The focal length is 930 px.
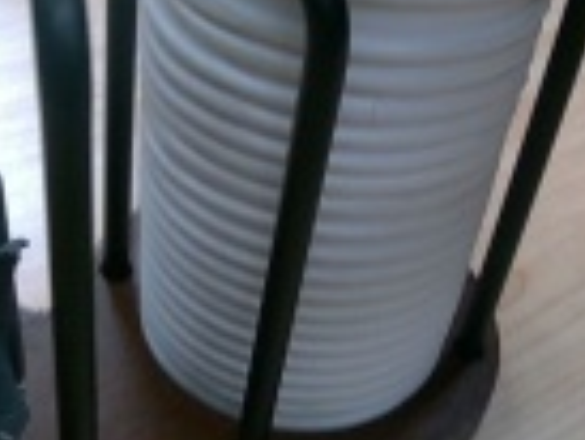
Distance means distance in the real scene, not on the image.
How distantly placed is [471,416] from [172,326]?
2.86 inches

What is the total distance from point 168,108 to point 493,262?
0.085 metres

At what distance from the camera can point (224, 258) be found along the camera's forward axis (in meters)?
0.181

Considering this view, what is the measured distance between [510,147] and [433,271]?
0.465 feet

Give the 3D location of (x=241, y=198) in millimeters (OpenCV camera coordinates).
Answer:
(-9, -4, 169)

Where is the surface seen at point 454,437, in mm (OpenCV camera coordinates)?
(37, 50, 211)

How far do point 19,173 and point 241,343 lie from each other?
0.398ft

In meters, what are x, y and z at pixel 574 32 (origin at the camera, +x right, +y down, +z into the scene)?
(0.054, -0.036, 0.173)

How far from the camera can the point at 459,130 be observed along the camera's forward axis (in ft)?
0.535

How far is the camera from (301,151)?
0.469ft

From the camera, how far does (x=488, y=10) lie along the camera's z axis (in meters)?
0.149

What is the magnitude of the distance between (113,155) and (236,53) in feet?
0.238

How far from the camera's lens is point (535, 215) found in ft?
0.962

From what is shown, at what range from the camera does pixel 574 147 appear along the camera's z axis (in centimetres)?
32.5

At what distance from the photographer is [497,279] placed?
213mm

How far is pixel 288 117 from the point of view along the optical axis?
0.154 meters

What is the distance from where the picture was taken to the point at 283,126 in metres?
0.156

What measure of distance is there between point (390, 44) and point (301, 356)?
2.89 inches
